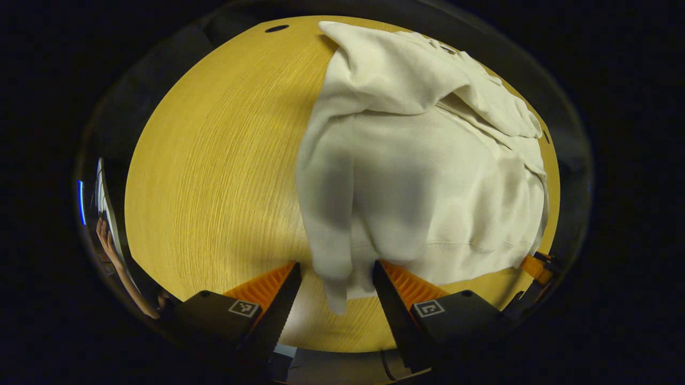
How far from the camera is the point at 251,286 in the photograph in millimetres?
87

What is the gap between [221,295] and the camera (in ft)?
0.200

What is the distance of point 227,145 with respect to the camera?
167 millimetres
